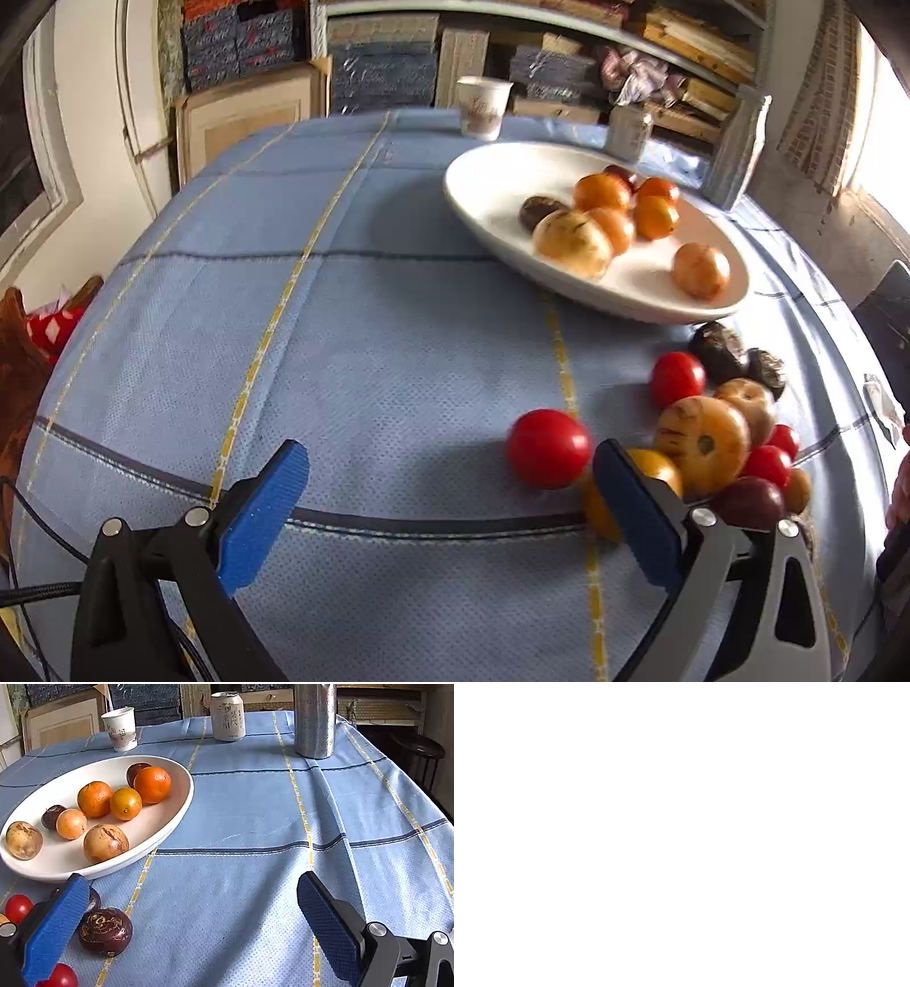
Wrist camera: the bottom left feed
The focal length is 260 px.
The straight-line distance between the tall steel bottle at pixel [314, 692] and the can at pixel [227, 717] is 6.8 inches.
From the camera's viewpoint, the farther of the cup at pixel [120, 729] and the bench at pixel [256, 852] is the cup.
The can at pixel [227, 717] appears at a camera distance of 18.3 inches.
